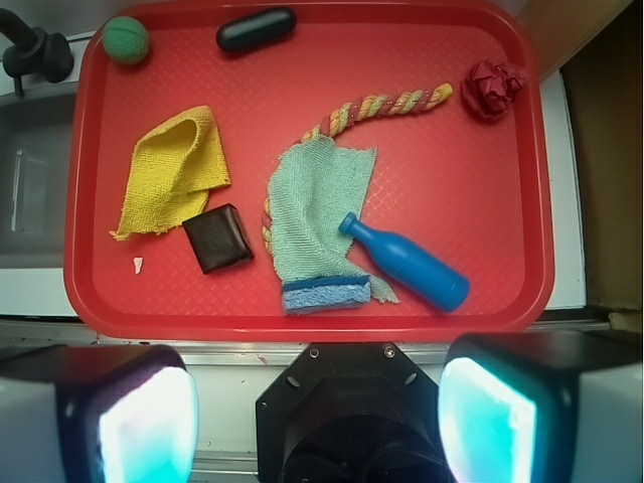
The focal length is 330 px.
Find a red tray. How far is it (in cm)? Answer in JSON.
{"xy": [459, 183], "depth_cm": 30.6}
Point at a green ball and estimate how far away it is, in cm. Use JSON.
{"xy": [126, 39], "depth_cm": 29.7}
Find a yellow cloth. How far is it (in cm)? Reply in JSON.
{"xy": [177, 158], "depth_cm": 28.9}
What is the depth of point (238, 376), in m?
0.308
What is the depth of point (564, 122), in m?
0.313
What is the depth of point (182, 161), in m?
0.285
